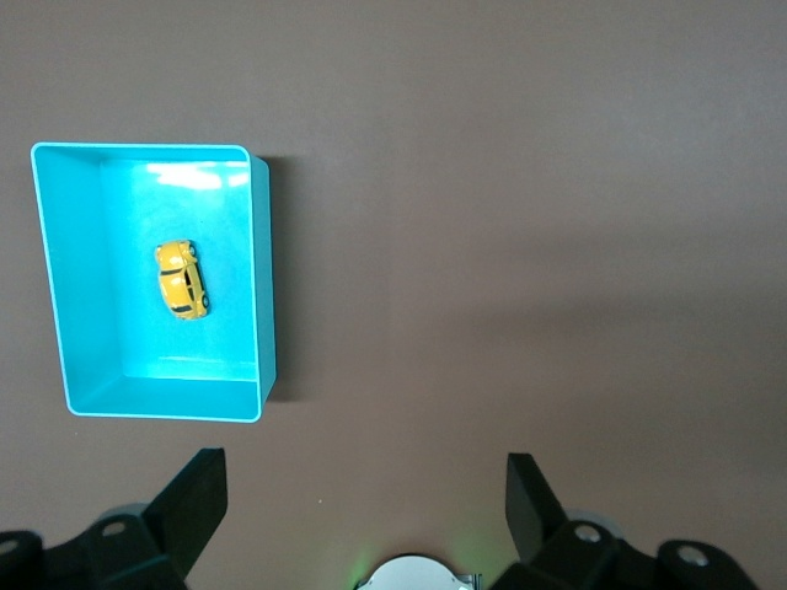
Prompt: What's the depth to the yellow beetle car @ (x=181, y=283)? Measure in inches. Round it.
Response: 24 in

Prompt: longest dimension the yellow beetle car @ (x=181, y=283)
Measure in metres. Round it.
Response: 0.10 m

